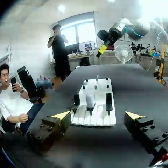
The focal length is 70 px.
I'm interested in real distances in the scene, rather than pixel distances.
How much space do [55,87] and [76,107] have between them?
7.110 ft

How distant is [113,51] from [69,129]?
95.51 inches

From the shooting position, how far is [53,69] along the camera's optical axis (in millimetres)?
3053

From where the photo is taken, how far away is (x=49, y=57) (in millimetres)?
2779

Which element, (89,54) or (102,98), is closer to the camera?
(102,98)

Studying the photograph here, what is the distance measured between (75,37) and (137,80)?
10.319 ft

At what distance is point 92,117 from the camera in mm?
216

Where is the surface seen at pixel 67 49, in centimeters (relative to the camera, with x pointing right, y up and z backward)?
(-67.6, 131.2, -261.3)

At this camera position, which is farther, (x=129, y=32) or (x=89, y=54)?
(x=89, y=54)

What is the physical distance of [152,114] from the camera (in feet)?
0.491

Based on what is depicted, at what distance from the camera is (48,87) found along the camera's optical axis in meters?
1.932

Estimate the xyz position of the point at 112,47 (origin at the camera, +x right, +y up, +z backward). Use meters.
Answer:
(0.958, 1.285, -2.210)

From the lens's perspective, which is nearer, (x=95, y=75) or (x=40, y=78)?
(x=95, y=75)

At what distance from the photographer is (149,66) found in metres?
1.077

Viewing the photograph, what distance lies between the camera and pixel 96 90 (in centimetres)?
34.5

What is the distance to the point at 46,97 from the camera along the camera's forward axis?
6.042ft

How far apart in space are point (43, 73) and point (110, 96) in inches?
111.94

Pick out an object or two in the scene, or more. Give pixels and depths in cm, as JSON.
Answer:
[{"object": "case", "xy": [90, 100], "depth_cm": 22.0}]
